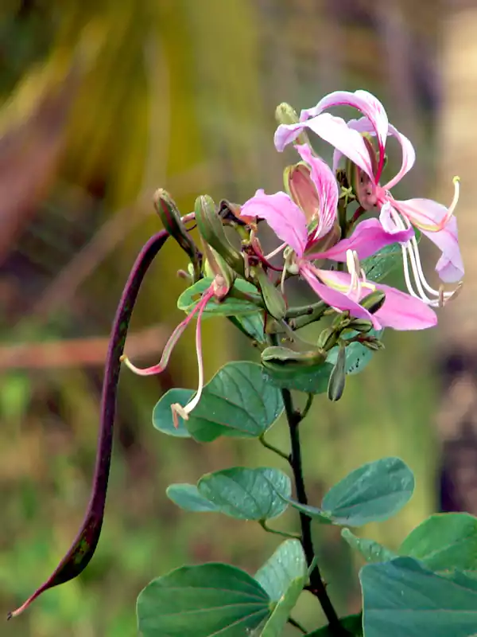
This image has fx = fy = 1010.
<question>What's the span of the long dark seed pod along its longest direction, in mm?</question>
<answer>180</answer>
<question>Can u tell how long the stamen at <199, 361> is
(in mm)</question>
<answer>62</answer>
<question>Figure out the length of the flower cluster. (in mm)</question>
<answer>162</answer>
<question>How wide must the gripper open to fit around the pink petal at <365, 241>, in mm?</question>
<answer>14</answer>
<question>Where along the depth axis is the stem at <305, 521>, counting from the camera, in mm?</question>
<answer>469</answer>
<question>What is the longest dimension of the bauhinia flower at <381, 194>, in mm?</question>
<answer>105</answer>
